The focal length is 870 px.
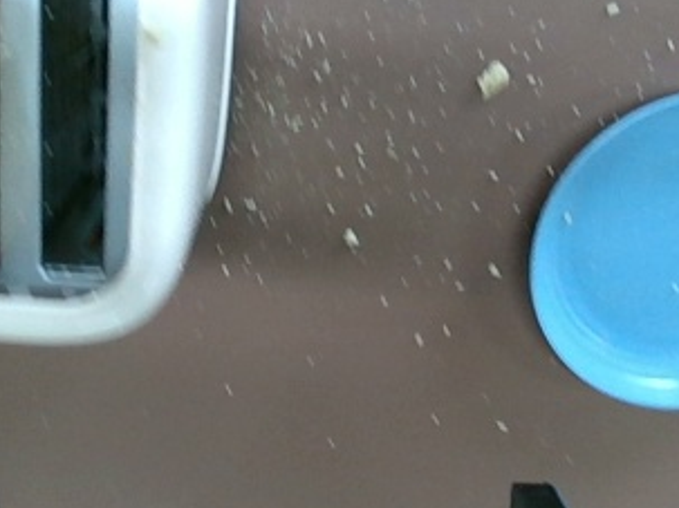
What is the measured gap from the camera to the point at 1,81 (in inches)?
12.39

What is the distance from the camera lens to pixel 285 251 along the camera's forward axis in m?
0.516

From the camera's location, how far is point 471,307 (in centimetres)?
53.6

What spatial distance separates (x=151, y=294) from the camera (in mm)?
350

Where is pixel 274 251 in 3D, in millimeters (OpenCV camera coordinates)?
(-39, -2, 516)

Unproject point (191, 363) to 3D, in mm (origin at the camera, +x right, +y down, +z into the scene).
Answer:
(-92, 67, 542)

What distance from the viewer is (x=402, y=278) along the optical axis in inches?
20.74

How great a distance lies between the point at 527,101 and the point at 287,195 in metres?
0.147

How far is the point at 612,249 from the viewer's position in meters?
0.519

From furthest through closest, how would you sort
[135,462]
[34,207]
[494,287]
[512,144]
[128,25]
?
[135,462] > [494,287] > [512,144] > [34,207] > [128,25]

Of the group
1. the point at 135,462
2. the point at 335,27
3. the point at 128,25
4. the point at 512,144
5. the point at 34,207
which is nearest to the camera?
the point at 128,25

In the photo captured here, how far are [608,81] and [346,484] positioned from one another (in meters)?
0.303

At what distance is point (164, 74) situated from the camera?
1.026ft

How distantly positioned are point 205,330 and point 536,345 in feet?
0.672

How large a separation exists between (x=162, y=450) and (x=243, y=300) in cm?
11.9

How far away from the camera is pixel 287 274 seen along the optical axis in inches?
20.54

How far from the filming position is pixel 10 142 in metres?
0.324

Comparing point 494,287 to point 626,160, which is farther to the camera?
point 494,287

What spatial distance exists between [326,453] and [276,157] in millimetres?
200

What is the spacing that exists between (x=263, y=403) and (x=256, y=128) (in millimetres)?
179

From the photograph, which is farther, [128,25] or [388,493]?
[388,493]

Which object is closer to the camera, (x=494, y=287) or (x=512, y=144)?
(x=512, y=144)

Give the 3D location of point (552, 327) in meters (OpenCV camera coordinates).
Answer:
(0.124, 0.042, 0.519)
